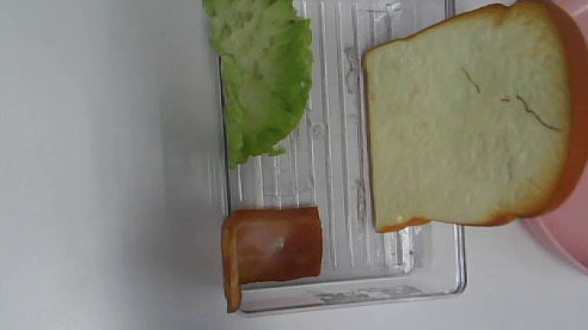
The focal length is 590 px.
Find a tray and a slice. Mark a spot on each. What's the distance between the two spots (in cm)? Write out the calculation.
Tray: at (356, 13), depth ≈ 36.4 cm
Slice: at (481, 99), depth ≈ 28.4 cm
Gap across the image ≈ 8.7 cm
Depth gap = 36.4 - 28.4 = 8.0 cm
Total distance = √(gap across the image² + depth gap²) = √(8.7² + 8.0²) = 11.8 cm
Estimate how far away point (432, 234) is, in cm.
38.0
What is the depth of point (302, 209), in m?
0.354
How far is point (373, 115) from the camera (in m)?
0.356
